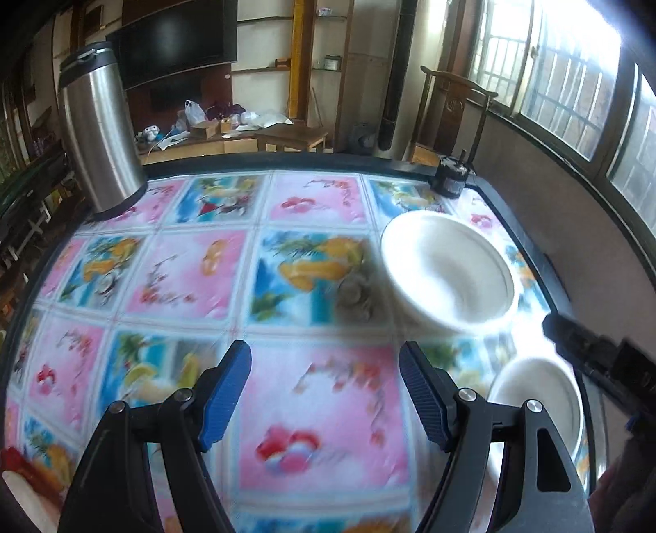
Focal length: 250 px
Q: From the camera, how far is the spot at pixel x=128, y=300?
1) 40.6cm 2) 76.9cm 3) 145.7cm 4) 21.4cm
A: 4) 21.4cm
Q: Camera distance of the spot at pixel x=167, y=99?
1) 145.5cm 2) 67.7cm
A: 1) 145.5cm
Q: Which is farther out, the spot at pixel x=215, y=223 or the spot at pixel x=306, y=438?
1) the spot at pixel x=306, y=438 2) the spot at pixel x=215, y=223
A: 2) the spot at pixel x=215, y=223
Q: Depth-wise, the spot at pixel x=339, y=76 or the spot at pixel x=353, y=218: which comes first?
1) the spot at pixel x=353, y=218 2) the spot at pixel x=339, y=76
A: 1) the spot at pixel x=353, y=218
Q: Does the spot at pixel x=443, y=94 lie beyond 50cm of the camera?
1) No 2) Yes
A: 2) Yes
